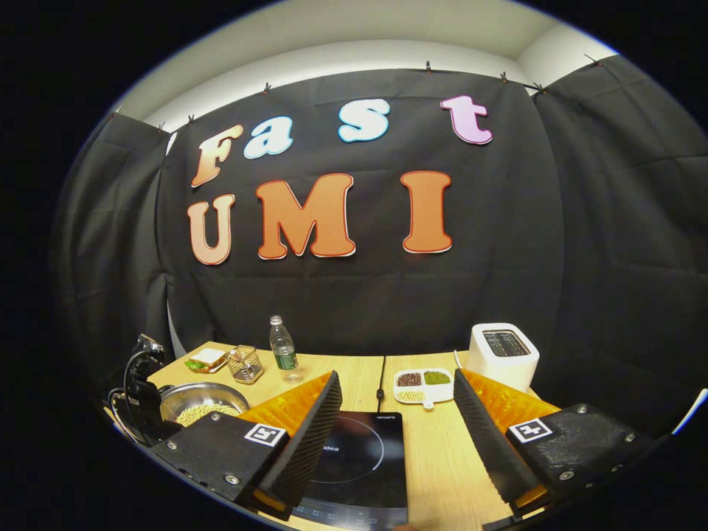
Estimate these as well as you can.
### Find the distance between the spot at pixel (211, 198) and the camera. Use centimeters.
84.9

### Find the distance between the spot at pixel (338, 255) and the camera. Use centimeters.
81.3

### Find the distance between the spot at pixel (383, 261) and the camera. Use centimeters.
79.5

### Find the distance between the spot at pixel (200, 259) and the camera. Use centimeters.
88.4

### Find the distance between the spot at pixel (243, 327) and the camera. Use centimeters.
89.6

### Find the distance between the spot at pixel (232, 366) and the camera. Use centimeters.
58.0

